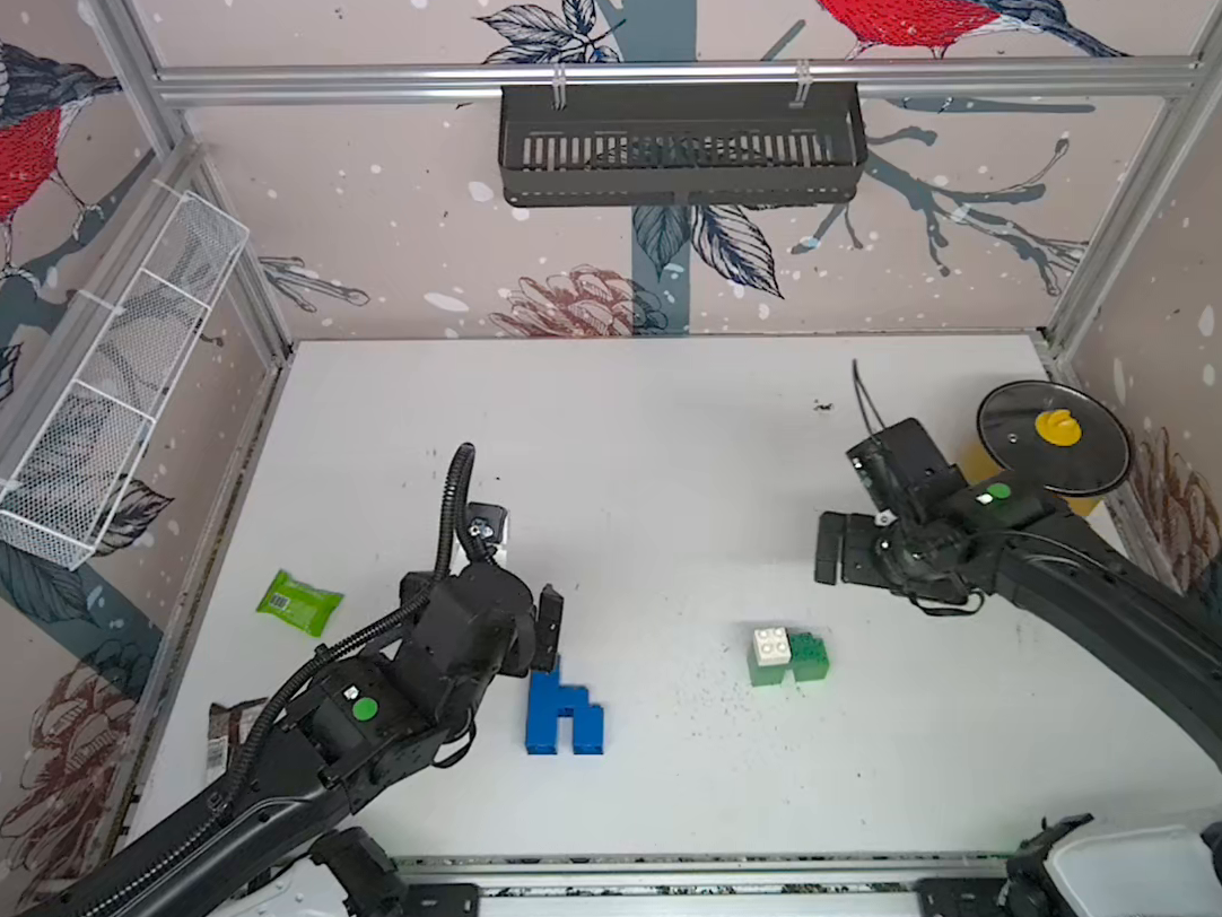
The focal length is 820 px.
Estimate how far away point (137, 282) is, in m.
0.831
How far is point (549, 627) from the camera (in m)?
0.704
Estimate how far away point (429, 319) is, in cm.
124.2
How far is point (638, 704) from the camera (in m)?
0.881
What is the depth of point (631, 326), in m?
1.262
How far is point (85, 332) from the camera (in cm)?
77.0
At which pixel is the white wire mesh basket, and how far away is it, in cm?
(55, 507), 72.9 cm
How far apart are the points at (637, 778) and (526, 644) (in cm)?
33.6
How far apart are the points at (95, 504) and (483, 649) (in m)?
0.436
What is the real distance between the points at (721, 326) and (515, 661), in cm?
70.5
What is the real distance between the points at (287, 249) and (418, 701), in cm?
80.6
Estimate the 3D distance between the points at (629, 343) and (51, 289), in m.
0.753
